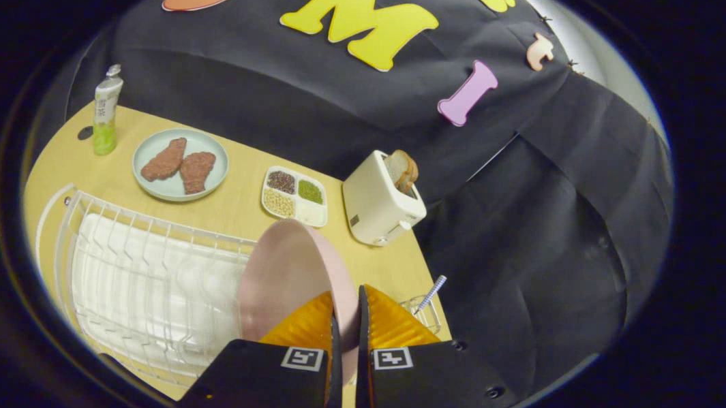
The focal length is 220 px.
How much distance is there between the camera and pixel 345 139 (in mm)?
664

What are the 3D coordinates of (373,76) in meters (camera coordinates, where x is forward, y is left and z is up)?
(0.512, -0.034, 0.406)

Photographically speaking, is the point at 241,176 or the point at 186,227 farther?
the point at 241,176

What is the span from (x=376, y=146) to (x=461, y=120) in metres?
0.345

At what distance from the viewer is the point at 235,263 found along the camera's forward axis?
0.301 meters

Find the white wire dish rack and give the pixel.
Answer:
[144,287]

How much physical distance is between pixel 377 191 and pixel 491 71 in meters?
0.678

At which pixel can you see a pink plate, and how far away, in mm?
[288, 280], 221 mm

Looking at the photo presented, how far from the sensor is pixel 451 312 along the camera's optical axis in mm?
798

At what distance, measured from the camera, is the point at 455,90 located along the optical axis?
0.591 m

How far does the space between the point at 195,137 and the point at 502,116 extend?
1069 mm

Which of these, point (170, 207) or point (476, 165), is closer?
point (170, 207)

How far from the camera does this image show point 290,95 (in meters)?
0.494

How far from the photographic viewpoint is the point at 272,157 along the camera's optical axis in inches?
22.59

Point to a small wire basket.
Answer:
(425, 314)

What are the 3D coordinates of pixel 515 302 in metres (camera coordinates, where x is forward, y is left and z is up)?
(0.602, -0.593, -0.432)

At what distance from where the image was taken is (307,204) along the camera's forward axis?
502 mm

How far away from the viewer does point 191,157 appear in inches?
13.81

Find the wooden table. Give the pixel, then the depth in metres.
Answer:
(236, 208), 0.383 metres

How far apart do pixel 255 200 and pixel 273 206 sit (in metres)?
0.046

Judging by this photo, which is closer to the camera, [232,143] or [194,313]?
[194,313]

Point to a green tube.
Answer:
(106, 113)
